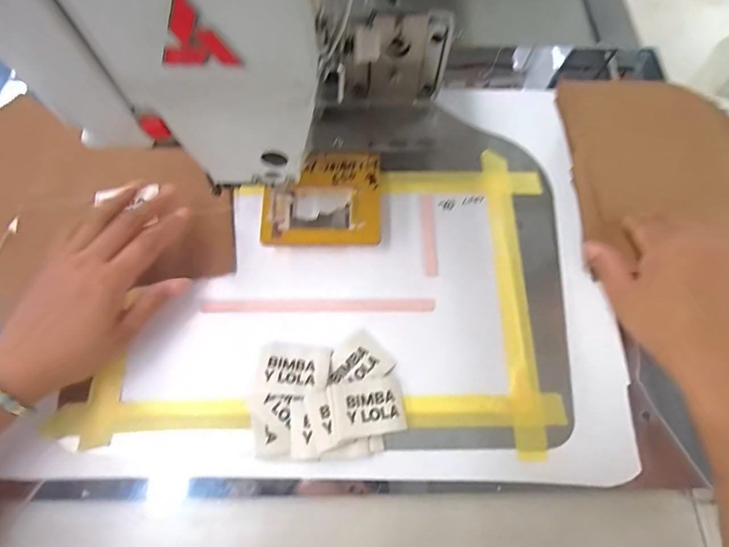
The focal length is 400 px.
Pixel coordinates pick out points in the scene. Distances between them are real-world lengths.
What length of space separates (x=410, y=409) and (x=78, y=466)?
25.4 centimetres

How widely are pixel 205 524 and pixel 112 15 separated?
323mm

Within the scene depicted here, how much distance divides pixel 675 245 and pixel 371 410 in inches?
9.78

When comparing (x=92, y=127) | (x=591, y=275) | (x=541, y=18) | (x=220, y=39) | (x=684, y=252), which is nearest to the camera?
(x=220, y=39)

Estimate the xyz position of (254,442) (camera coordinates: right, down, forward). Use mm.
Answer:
(-82, 126, 296)

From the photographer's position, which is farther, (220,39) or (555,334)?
(555,334)

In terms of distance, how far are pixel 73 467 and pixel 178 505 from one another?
0.084 m

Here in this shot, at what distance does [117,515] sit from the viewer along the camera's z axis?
11.81 inches

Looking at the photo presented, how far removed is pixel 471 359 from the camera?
331 mm

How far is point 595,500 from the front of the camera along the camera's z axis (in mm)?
311

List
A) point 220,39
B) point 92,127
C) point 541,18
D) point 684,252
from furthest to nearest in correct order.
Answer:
point 541,18 → point 684,252 → point 92,127 → point 220,39

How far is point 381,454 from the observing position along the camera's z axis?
301 millimetres

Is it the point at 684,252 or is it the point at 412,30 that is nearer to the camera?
the point at 684,252

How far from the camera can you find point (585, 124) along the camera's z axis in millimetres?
405

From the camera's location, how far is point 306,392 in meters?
0.306

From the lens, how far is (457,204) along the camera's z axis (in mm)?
383

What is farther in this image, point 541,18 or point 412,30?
point 541,18

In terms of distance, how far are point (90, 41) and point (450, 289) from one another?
0.291 metres

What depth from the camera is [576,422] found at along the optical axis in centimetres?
31.1

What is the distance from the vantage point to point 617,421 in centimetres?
31.0

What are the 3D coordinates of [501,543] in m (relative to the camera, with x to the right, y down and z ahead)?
(0.102, 0.201, 0.296)

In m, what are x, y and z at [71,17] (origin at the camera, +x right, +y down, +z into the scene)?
(-0.133, -0.116, 0.181)

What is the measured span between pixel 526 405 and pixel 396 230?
0.605 ft
